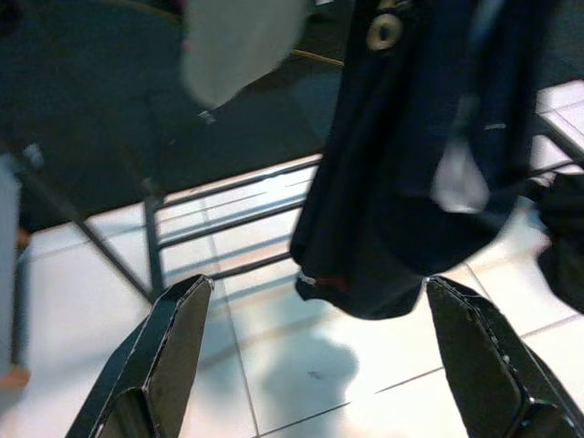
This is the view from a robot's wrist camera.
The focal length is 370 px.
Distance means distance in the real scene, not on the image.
Prompt: How much distance lies between pixel column 26, row 337 and pixel column 537, row 286, point to point? No need to be exact.
Response: About 1174 mm apart.

Prompt: What's the distance from my viewpoint to pixel column 259, row 378? No need to be exact.
Response: It's roughly 766 mm from the lens.

Prompt: How far from pixel column 259, row 378 is pixel column 34, row 267? No need to be exact.
Response: They're about 634 mm apart.

Prompt: What is the depth value of pixel column 26, row 337? No need to be exact.
Response: About 829 mm from the camera.

